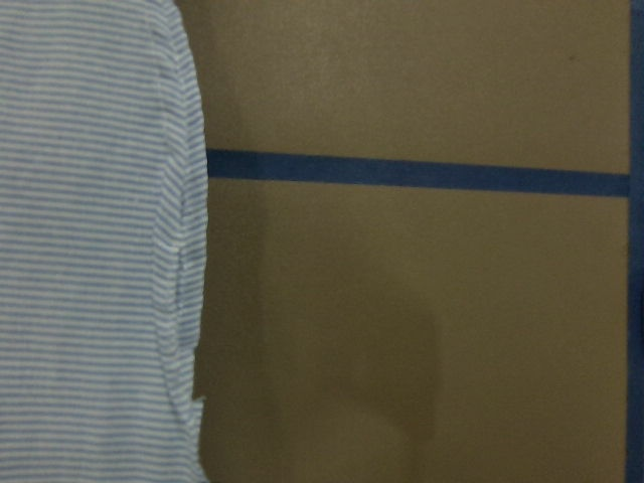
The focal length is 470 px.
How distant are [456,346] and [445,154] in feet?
0.241

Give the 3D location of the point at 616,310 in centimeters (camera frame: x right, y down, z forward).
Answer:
(12.1, 2.9, 19.1)

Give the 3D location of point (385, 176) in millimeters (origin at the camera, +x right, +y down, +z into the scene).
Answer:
(23, -24, 173)

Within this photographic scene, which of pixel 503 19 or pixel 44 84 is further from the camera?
pixel 503 19

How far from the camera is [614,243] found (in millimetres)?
192

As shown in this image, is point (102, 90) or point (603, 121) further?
point (603, 121)

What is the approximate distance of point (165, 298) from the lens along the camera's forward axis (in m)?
0.147

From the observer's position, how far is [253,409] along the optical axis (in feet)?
0.530

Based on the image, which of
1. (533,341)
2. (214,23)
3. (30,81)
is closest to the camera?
(30,81)

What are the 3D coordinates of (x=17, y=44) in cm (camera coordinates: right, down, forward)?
(-9.2, -5.9, 14.0)

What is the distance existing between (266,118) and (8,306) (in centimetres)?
10.0

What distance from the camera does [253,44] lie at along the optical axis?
16.5cm

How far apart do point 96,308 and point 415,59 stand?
0.467ft

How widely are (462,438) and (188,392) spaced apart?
0.340ft

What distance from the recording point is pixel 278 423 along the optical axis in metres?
0.163

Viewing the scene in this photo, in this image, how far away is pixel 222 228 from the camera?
0.161 meters

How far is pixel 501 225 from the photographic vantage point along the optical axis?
0.182 meters

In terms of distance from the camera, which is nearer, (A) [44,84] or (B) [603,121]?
(A) [44,84]

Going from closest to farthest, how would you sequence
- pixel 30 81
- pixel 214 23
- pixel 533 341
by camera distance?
pixel 30 81
pixel 214 23
pixel 533 341

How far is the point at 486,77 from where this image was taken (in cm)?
18.3

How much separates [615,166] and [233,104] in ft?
0.515

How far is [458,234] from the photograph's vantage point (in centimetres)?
17.9

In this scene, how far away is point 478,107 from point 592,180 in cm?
5.8
